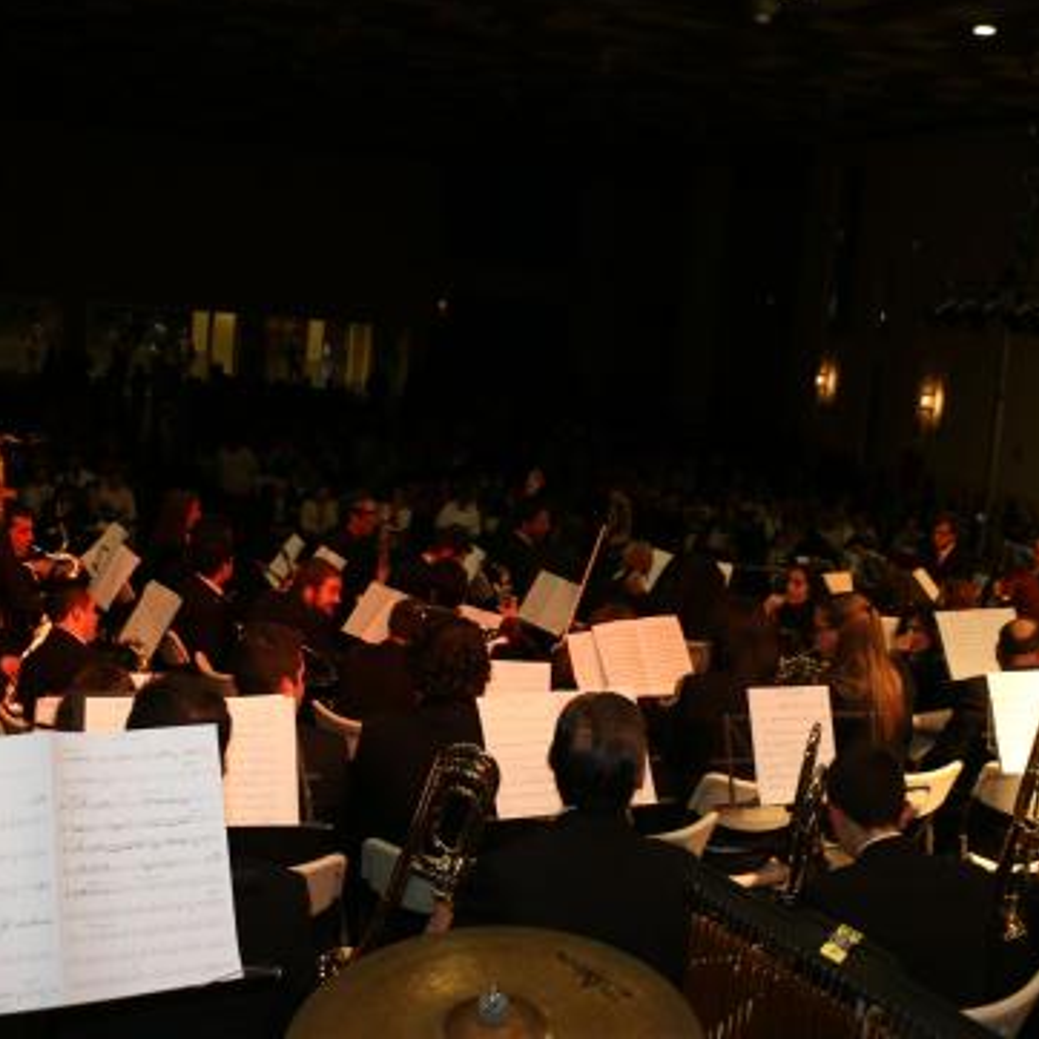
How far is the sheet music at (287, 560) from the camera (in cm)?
881.2
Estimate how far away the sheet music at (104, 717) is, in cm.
436.3
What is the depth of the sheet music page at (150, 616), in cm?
673.4
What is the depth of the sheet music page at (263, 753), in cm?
427.0
